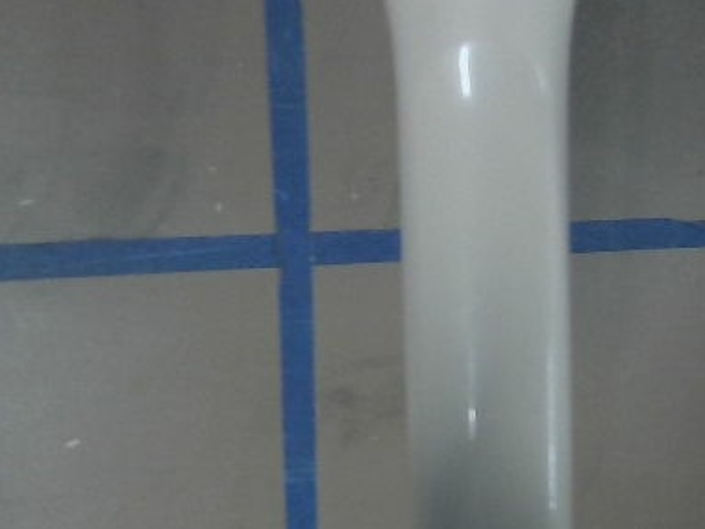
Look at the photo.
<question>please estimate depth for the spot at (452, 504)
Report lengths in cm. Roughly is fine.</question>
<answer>12 centimeters.</answer>
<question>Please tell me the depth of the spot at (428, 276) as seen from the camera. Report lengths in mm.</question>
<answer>120 millimeters.</answer>
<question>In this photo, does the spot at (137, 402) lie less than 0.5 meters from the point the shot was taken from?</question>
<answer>Yes.</answer>
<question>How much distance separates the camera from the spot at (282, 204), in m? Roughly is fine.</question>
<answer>0.24 meters.</answer>
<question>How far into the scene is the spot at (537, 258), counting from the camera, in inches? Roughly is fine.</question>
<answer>5 inches.</answer>
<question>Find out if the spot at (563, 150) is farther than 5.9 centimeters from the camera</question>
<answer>Yes.</answer>
